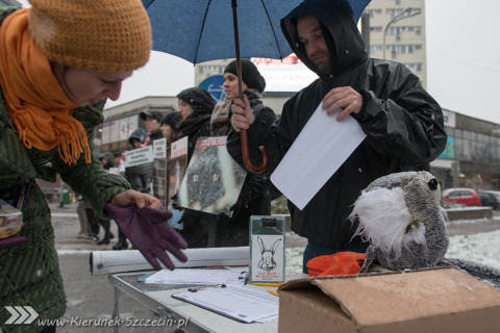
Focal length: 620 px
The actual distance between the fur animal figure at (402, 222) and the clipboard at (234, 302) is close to 56.5 centimetres.
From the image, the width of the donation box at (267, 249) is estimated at 11.8 centimetres.
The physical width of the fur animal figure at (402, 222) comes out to 26.7 centimetres.
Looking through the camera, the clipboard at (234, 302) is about 187.9 centimetres away.
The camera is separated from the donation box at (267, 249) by 218.1 centimetres.
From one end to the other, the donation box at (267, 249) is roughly 22.9 centimetres.
